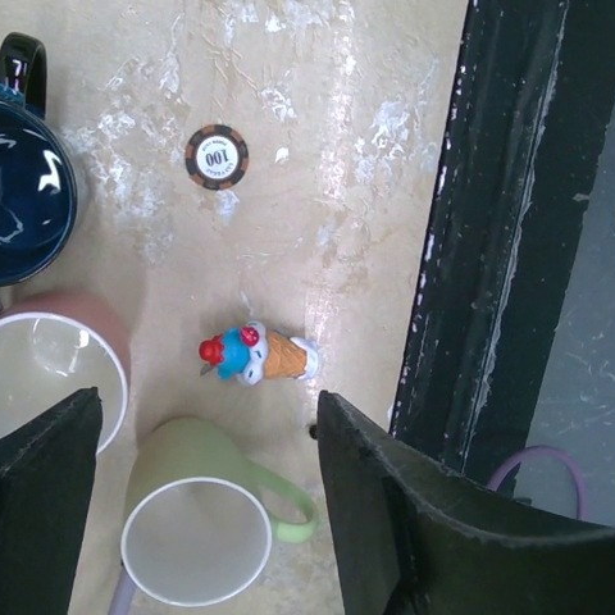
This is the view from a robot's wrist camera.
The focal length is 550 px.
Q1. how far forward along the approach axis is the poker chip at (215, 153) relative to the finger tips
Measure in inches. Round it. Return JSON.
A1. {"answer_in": 9}

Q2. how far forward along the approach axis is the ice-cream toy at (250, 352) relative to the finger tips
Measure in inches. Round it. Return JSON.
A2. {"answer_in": 5}

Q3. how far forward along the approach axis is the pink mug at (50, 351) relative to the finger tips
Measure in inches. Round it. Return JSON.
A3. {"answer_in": 6}

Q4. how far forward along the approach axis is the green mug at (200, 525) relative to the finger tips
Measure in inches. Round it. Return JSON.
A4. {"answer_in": 2}

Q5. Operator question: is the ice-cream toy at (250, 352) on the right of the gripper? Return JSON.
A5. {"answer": true}

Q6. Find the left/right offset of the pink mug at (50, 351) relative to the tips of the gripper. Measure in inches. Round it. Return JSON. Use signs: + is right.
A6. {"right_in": -4}

